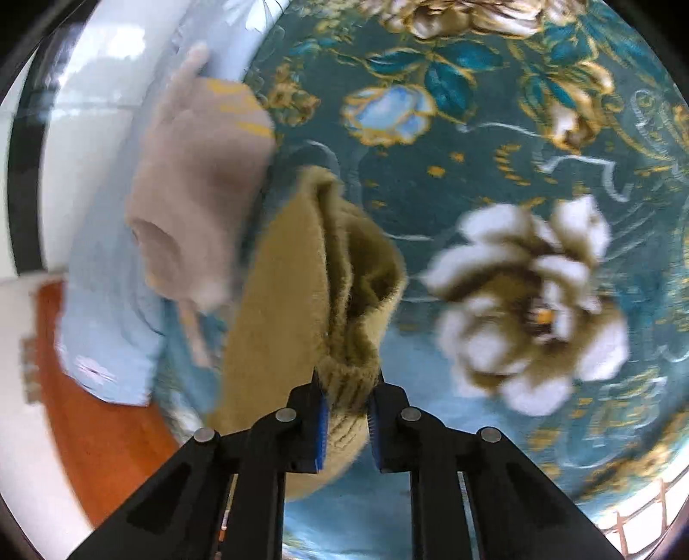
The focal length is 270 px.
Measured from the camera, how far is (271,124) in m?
0.248

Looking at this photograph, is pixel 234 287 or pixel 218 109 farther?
pixel 234 287

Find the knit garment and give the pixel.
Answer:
[276, 276]

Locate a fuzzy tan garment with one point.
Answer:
(302, 276)

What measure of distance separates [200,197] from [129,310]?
0.491 m

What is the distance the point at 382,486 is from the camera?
25.3 cm

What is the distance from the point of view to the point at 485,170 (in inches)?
5.79

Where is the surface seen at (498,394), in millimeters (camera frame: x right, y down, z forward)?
(118, 76, 167)

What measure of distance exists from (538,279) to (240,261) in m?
0.308

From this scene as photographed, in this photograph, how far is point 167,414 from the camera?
77.8 cm

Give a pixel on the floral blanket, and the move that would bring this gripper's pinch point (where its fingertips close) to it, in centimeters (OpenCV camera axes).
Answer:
(538, 142), offset (13.0, -13.9, -1.1)

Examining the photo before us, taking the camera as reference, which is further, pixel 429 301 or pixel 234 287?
pixel 234 287

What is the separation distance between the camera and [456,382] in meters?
0.187

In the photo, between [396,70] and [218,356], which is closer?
[396,70]

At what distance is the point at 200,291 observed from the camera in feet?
1.137

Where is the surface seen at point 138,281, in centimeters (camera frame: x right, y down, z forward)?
(-45.9, -3.2, 46.0)

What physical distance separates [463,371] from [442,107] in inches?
7.95

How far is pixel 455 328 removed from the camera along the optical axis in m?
0.181

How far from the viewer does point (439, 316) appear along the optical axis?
0.188 meters

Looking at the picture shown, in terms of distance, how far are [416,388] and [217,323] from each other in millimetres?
317
